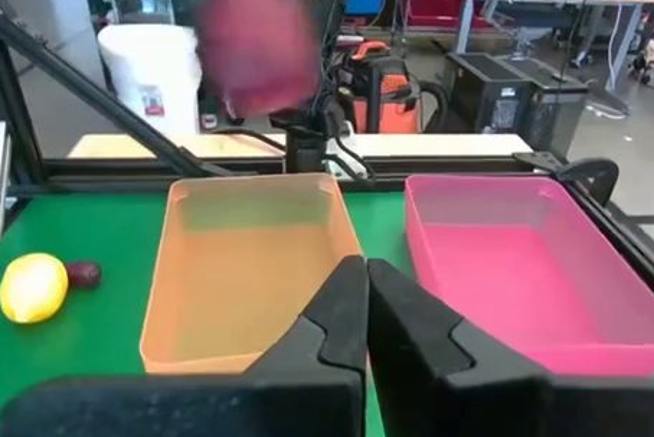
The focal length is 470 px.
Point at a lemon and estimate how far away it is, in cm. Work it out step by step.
Location: (35, 281)
Endpoints: (33, 254), (33, 322)
Span in the image = 322 − 254 = 68 px
Real span ≈ 6.1 cm
Depth = focal length × real span / span in the image = 470 × 6.1 / 68 = 42.2 cm
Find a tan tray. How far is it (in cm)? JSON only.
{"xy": [258, 237], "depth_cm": 55.0}
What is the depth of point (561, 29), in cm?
369.5
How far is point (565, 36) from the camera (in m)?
3.793
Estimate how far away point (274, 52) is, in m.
0.289
